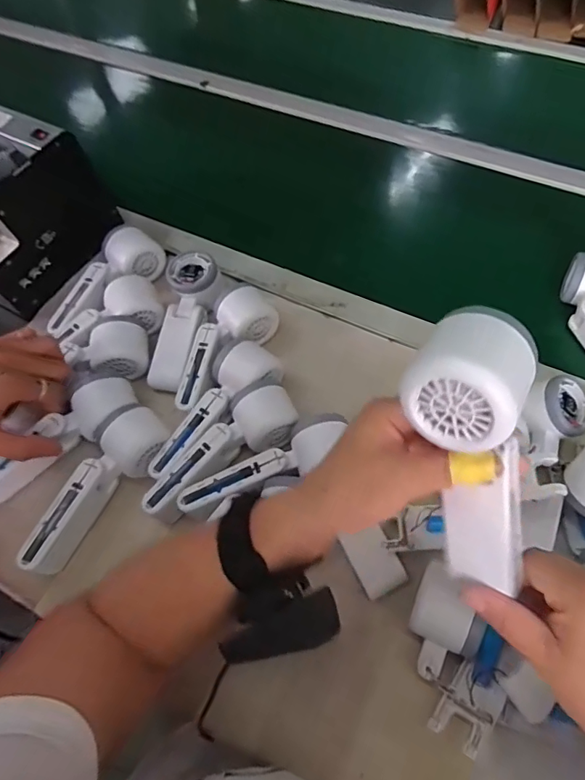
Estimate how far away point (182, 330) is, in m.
0.54
